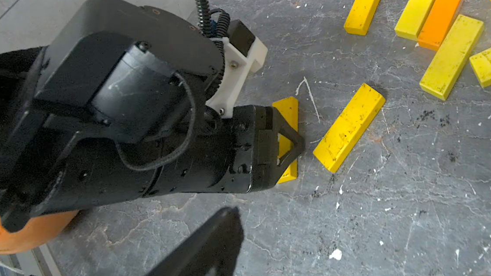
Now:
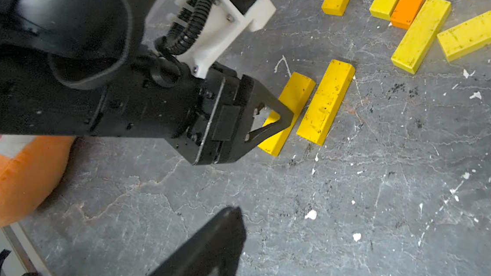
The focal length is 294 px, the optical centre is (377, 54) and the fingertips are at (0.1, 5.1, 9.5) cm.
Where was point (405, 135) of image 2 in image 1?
[437, 169]
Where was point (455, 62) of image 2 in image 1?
out of view
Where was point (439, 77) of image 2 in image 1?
[473, 104]
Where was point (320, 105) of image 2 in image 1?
[341, 130]
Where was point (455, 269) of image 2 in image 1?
out of view
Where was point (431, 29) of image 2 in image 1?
[463, 51]
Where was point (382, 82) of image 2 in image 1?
[409, 109]
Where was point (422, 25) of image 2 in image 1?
[452, 46]
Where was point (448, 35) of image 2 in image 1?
[482, 58]
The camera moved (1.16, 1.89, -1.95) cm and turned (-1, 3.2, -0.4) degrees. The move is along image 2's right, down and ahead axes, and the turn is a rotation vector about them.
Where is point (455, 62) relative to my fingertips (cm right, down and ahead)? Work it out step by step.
Same point in image 1: out of view, so can't triangulate
Estimated depth ≈ 31.6 cm
Right of the camera = (x - centre x) · depth / focal length = (455 - 377) · 31.6 / 294 = 8.4 cm
Down from the camera = (y - centre y) · depth / focal length = (62 - 54) · 31.6 / 294 = 0.9 cm
Offset = (right, down, depth) - fingertips = (8.4, 0.9, 31.6) - (0.1, 5.1, 9.5) = (8.3, -4.2, 22.1) cm
Between the fingers? no
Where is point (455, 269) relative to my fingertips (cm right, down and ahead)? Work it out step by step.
Same point in image 1: out of view, so can't triangulate
Estimated depth ≈ 23.4 cm
Right of the camera ≈ 6.2 cm
Down from the camera ≈ 16.0 cm
Offset = (right, down, depth) - fingertips = (6.2, 16.0, 23.4) - (0.1, 5.1, 9.5) = (6.1, 10.9, 13.9) cm
Between the fingers? no
